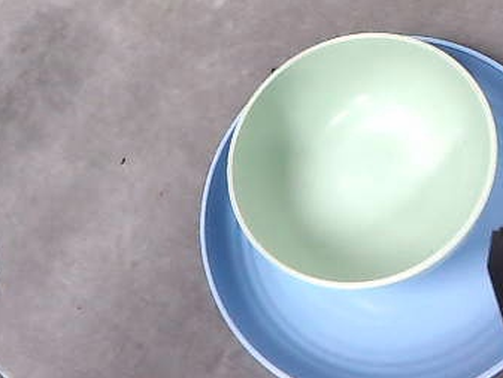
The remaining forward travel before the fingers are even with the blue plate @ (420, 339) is 16.2 centimetres.
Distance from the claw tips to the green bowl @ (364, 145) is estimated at 28.2 centimetres.
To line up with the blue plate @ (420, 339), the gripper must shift right.
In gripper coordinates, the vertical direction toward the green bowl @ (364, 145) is down.
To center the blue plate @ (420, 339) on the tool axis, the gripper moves 8.7 centimetres right and 16.3 centimetres down.
